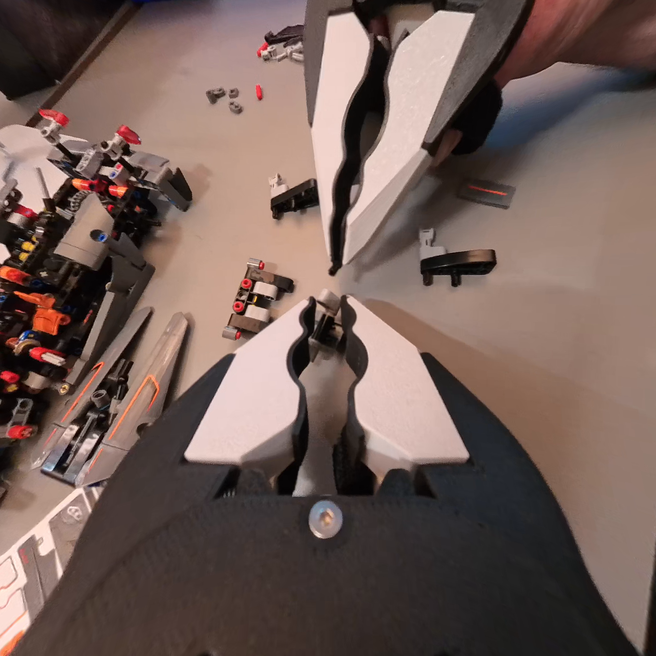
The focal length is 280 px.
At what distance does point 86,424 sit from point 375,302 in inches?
7.25

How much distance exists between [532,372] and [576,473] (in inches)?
1.88

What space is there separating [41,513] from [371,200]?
261 mm

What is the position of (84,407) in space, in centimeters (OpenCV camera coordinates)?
(-14.8, 4.8, 16.7)

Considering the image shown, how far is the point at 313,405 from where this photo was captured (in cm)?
16.0

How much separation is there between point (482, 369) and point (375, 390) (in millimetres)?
99

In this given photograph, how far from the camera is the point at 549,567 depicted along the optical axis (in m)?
0.047

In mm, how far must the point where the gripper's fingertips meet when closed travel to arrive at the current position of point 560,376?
127

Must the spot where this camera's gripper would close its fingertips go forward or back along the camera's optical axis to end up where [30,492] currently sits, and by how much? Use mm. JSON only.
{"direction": "forward", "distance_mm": 20}

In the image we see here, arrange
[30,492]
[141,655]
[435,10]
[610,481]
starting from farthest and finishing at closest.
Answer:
[30,492] → [610,481] → [435,10] → [141,655]

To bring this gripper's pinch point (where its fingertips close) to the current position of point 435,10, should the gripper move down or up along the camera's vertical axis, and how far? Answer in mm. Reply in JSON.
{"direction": "up", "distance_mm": 104}

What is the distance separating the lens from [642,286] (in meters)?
0.149

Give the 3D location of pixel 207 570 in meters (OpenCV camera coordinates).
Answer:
(-0.019, 0.038, 0.043)

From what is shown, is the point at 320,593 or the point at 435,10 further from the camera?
the point at 435,10

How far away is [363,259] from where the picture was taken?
0.184 meters

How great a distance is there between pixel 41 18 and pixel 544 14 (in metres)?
0.498

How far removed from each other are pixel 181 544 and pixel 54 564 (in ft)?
0.640

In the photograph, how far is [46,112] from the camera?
0.206 metres

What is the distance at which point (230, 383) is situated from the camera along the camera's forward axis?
8.2 centimetres

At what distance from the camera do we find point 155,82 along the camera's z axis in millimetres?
296

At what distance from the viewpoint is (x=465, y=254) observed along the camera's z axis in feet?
0.515

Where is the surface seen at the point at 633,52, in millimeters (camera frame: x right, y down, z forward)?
(178, -161, 161)

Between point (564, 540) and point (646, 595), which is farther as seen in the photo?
point (646, 595)

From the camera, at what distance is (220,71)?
28.1 cm

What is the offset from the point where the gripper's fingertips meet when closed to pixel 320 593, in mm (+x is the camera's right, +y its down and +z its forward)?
(-1, 55, -111)

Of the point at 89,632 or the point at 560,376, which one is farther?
the point at 560,376

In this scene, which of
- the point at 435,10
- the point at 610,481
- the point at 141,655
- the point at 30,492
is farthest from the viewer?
the point at 30,492
